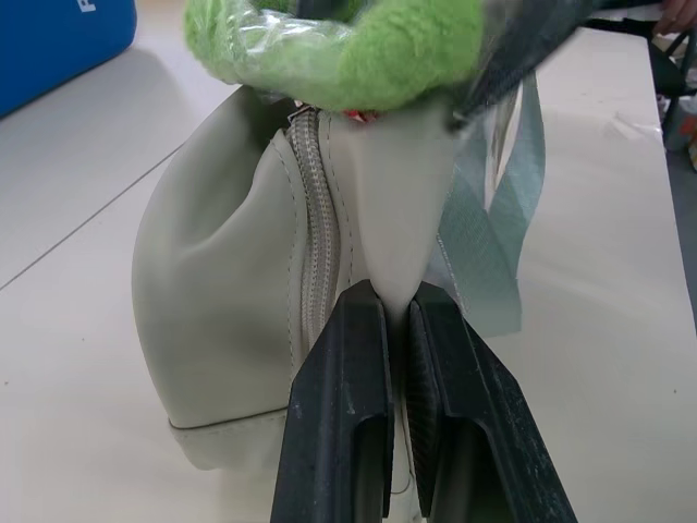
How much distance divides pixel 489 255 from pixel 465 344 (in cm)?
5.7

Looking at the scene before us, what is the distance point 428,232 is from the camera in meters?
0.083

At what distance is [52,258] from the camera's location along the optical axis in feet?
0.860

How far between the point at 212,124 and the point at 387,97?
0.057 meters

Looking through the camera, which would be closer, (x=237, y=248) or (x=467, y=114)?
(x=467, y=114)

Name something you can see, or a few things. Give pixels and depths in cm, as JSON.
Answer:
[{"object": "zipper", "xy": [313, 234], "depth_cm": 10.1}]

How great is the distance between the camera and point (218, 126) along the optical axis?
0.112 m

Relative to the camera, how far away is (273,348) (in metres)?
0.113

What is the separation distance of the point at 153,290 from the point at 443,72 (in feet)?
0.275

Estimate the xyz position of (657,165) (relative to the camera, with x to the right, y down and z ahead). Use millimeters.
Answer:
(271, -87, 374)

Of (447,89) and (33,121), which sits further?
(33,121)

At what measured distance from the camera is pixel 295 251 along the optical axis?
10.4cm

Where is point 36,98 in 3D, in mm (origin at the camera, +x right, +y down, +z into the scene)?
(-302, -159, 405)

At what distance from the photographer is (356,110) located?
84 mm

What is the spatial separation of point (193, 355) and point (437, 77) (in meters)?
0.089

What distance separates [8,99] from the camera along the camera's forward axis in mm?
367

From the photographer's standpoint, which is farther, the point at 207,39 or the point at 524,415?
the point at 207,39

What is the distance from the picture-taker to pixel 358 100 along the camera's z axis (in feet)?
0.259
